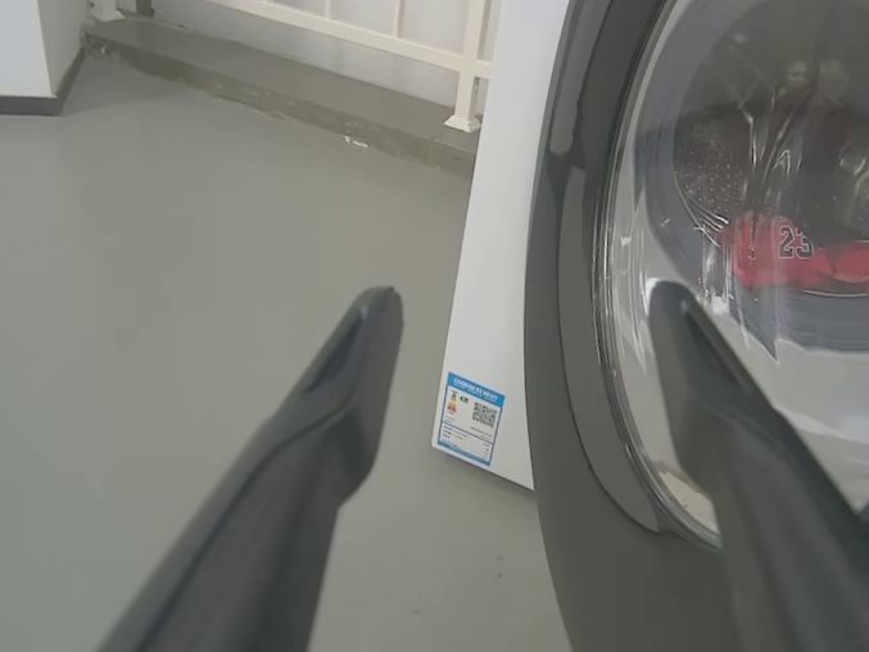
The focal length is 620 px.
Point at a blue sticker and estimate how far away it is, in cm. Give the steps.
Pixel: (471, 419)
Edge pixels: (438, 414), (499, 426)
Apparent span = √((499 - 438)² + (426 - 414)²) = 62 px
True span ≈ 7.3 cm
Distance = focal length · true span / apparent span = 620 · 7.3 / 62 = 73.0 cm
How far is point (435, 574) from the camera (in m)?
0.636
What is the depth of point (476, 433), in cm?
71.0
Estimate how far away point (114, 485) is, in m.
0.650
